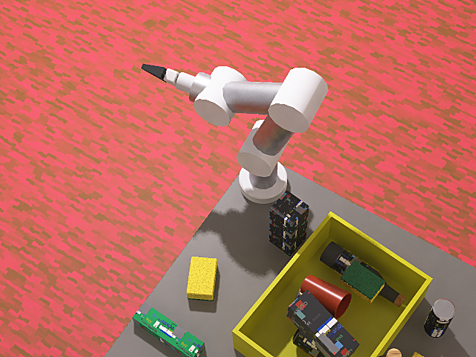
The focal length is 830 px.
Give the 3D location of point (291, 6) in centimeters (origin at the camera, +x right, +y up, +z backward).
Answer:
(21.8, 70.4, -338.2)

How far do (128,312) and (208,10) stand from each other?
1.32 meters

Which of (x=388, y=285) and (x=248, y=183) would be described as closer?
(x=388, y=285)

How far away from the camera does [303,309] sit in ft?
6.24

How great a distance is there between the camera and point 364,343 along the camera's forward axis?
203.7cm

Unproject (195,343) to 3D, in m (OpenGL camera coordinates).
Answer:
(-0.104, -0.403, -2.013)

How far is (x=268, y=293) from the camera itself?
198.5 cm

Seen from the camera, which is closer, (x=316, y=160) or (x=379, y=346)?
(x=379, y=346)

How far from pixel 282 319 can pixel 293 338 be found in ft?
0.29

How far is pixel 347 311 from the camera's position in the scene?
6.822 feet

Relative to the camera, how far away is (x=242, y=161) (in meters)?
2.11

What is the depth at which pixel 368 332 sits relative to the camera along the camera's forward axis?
205.1 cm

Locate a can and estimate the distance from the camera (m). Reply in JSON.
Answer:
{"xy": [439, 317], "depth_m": 1.931}

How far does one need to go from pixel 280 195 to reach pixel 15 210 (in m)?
1.15

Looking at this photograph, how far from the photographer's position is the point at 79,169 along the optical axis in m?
3.02

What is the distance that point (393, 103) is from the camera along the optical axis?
10.270 ft

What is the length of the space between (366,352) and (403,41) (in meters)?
1.62
